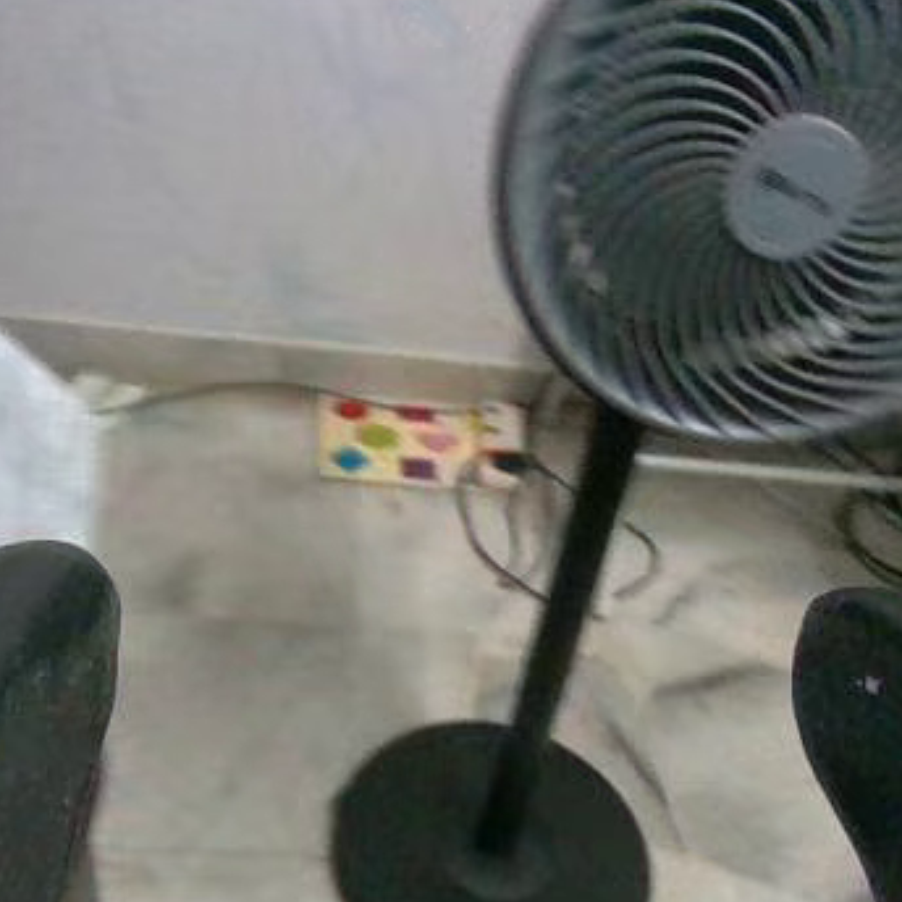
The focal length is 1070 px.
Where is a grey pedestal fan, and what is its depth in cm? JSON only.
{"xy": [780, 174], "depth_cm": 46.3}
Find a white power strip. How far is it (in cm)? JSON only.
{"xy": [420, 439], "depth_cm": 142.7}
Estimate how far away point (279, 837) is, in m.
0.950
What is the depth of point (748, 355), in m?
0.515
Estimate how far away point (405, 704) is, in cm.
108.4
